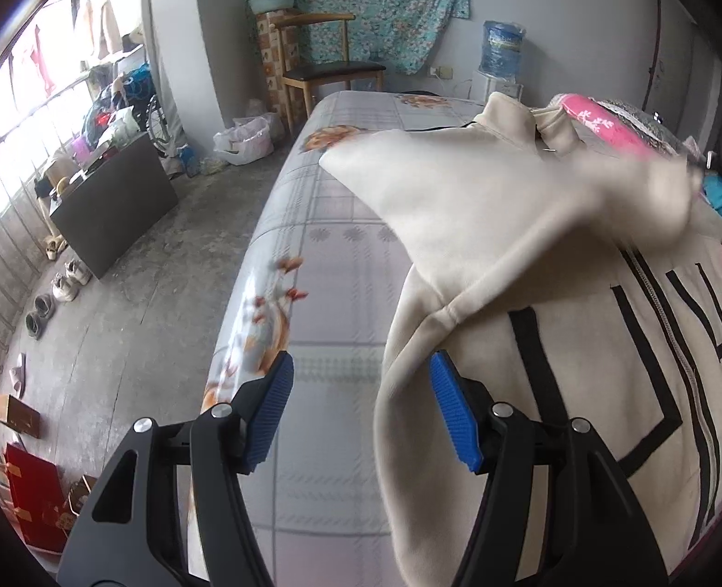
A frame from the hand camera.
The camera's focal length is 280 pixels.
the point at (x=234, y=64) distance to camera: 42.4 inches
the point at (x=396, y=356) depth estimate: 5.1 inches
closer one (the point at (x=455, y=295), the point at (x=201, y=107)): the point at (x=455, y=295)
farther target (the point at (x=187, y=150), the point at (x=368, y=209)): the point at (x=187, y=150)
